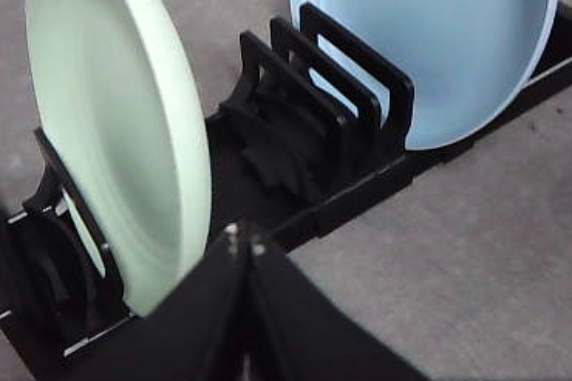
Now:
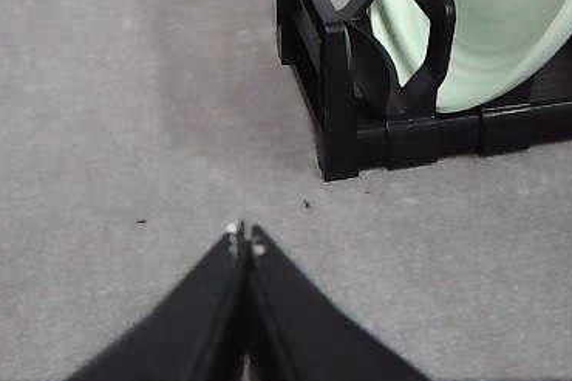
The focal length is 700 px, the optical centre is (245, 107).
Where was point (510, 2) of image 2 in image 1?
[161, 205]
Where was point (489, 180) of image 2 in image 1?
hidden
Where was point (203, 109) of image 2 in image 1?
out of view
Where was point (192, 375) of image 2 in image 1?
on the gripper
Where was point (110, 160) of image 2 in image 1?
out of view
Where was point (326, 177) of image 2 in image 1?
out of view
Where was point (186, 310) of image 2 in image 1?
on the gripper
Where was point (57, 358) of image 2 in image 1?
out of view
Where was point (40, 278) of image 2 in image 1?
out of view
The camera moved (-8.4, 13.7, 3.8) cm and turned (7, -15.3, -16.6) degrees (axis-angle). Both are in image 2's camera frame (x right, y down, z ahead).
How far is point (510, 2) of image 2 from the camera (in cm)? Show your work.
Match in image 1: (161, 205)
Lens distortion: small
With the camera's turn undone = (161, 205) rotated by (-7, 15.3, 16.6) degrees = (309, 292)
Disparity in y = 292 - 2 = 290 px
Pixels from centre = 292 - 107 = 185 px
Depth = (focal length * move down - pixels from centre * move ahead) / disparity = (700 * 13.7 - 185 * 3.8) / 290 = (9590 - 703) / 290 = 8887 / 290 = 30.6 cm
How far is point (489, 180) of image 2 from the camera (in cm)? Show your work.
Match in image 1: hidden, so can't triangulate
Estimated depth ~ 30.8 cm
